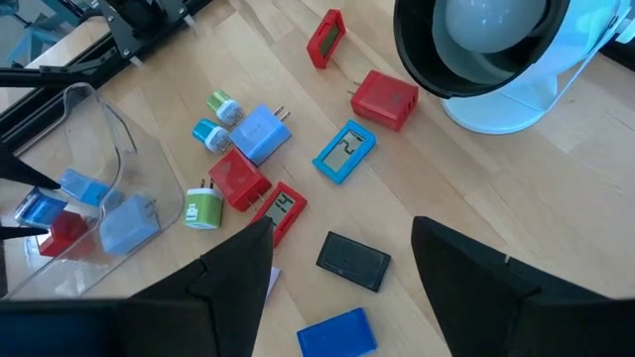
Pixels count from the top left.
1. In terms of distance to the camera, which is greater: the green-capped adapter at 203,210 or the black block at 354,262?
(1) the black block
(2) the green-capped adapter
2
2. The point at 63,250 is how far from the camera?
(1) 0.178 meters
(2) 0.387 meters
2
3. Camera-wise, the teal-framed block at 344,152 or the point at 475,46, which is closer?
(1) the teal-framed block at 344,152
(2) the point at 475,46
2
